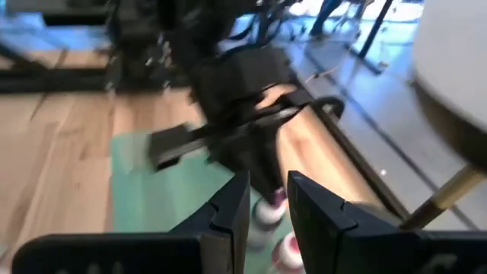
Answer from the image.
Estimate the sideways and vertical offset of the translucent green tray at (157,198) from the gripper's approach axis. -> left 13.7 centimeters, down 14.6 centimeters
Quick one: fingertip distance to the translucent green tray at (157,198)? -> 28.3 centimeters
